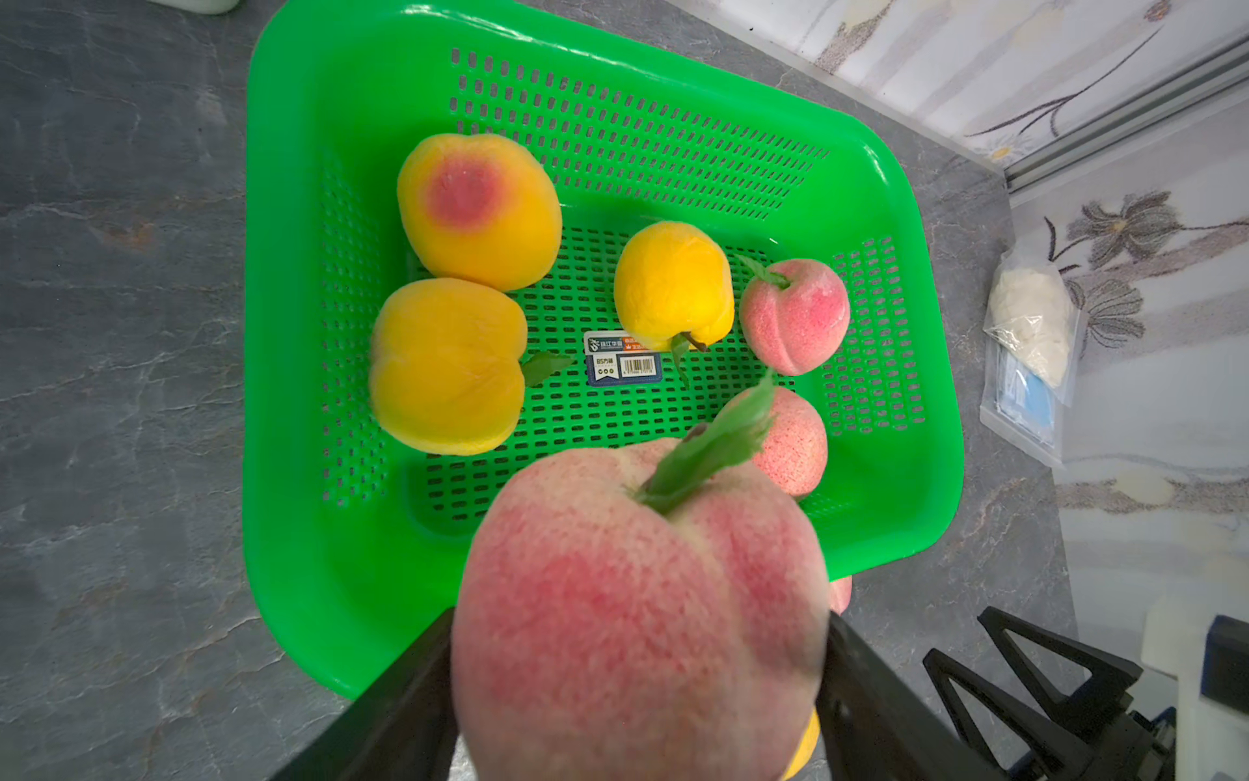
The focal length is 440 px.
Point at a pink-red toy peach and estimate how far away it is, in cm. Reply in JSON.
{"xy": [795, 302], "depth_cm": 29.3}
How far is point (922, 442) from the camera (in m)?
0.294
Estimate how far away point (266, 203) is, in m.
0.140
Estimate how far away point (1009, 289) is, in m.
0.500
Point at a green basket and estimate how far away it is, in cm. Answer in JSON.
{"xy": [656, 137], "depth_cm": 26.2}
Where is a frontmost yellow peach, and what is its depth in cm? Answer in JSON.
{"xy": [479, 204], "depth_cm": 19.7}
